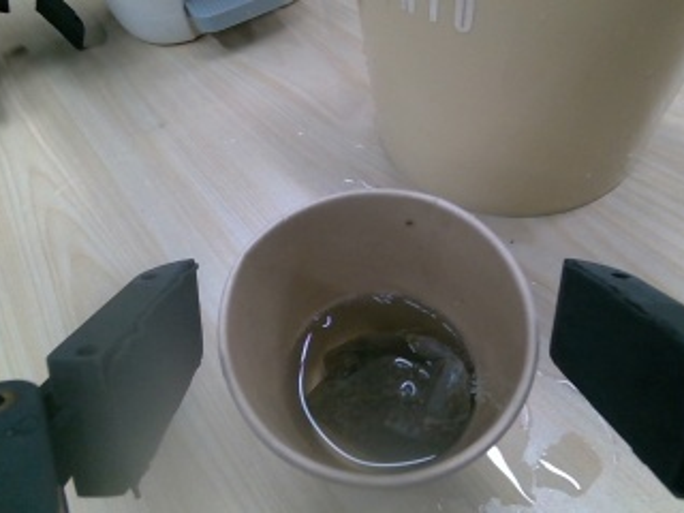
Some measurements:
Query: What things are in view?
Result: Cup, large beige container, gripper fingers, spilled liquid, wooden surface.
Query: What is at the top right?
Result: It is a large beige container with pale lettering on it.
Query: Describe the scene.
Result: A cup holding liquid and a dark, soaked tea bag sits on a light wood-grain surface between two dark gripper fingers. A larger beige container stands behind it, and some liquid has spilled on the surface nearby. Part of a white and blue object shows at the top edge.
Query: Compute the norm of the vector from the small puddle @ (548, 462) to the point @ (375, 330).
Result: 2.9 inches
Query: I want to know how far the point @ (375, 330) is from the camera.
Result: 6.2 inches
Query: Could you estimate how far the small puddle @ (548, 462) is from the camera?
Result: 6.2 inches
